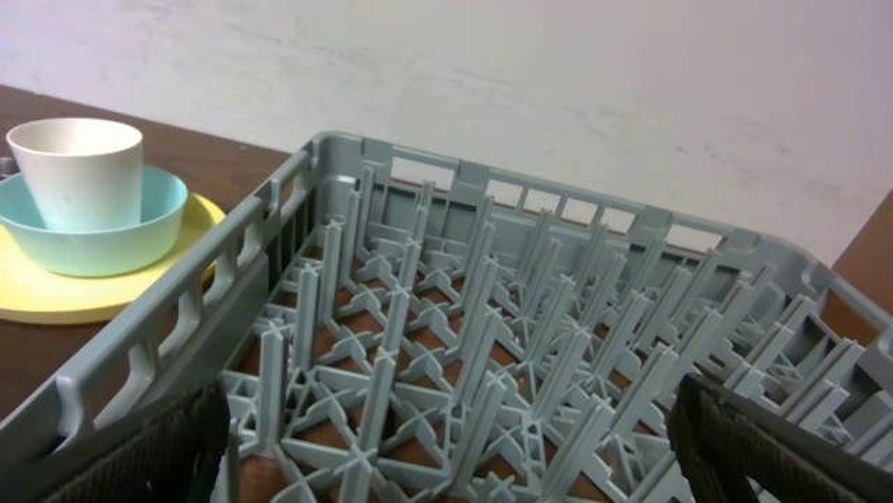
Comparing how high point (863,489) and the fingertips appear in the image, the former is lower.
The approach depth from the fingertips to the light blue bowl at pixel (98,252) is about 202 mm.
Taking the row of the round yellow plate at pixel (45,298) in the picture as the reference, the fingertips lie below it.
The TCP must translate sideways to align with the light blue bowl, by 235 mm to the left.
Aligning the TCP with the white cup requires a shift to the left.
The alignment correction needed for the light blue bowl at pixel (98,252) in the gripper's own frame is 235 mm to the left and 57 mm down.
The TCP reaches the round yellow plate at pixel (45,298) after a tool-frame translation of 264 mm to the left, 81 mm down and 183 mm forward.
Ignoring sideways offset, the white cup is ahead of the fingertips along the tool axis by 230 mm.
